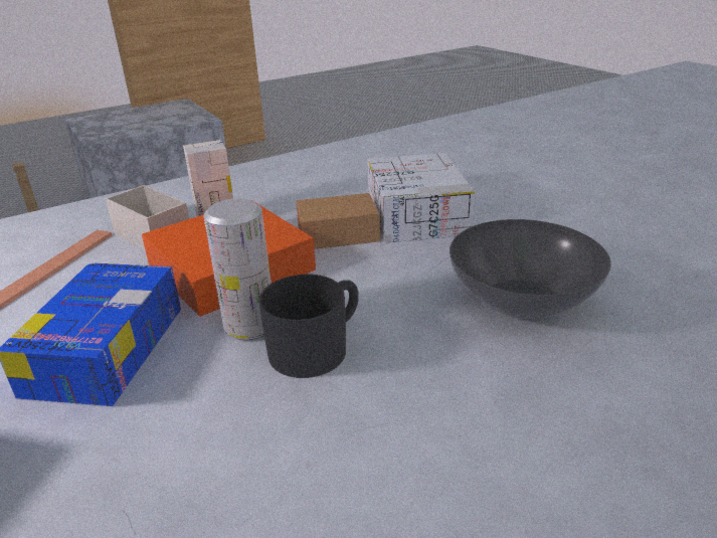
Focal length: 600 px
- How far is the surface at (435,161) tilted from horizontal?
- 0°.
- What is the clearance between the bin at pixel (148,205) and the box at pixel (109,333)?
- 4 inches.
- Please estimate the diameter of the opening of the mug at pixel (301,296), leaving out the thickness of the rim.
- 3 inches.
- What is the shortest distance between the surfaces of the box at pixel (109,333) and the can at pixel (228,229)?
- 2 inches.
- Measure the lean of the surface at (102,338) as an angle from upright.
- 90°.
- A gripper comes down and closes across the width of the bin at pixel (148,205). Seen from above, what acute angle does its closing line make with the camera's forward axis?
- 41°.
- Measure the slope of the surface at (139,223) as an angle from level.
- 90°.
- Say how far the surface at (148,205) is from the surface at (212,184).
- 5 inches.
